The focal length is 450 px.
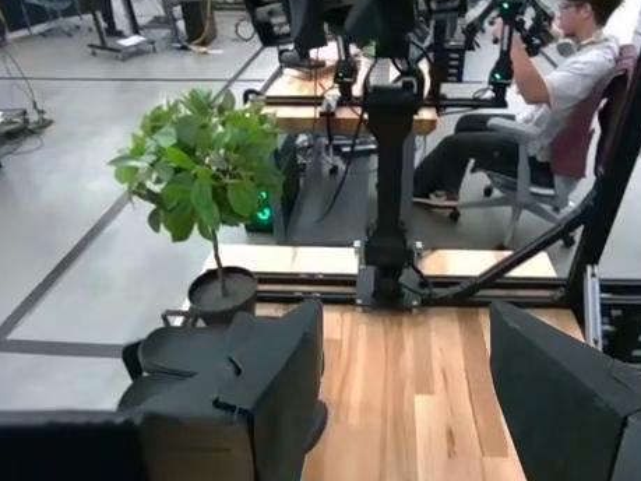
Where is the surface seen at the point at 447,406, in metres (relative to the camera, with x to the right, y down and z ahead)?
(0.205, 0.266, 0.703)

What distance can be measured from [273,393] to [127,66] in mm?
6274

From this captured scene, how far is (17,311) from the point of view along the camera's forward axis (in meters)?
2.257

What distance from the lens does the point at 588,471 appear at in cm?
6.1

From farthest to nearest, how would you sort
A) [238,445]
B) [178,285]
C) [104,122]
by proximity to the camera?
[104,122], [178,285], [238,445]

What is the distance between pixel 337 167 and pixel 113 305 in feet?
4.899

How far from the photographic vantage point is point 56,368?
6.398ft

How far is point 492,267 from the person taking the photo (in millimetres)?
827

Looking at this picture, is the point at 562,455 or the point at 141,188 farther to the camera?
the point at 141,188

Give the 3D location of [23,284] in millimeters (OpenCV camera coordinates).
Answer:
(-1478, 222, 2427)

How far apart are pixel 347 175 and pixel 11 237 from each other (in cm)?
196.6

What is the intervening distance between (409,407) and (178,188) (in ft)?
1.563

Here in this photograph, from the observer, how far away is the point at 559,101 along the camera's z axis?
6.126ft

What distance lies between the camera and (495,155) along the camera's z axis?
7.362ft

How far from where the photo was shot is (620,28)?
6.166ft

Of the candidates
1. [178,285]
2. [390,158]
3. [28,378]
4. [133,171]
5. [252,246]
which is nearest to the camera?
[133,171]

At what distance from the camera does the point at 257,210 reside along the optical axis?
62.0 centimetres

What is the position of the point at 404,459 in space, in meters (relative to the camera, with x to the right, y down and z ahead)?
(0.122, 0.317, 0.641)

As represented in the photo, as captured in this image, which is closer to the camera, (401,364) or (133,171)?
(133,171)

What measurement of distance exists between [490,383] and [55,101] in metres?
5.195

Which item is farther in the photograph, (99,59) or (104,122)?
(99,59)

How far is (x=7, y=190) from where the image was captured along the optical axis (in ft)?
10.728

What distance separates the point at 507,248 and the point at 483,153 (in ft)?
1.726
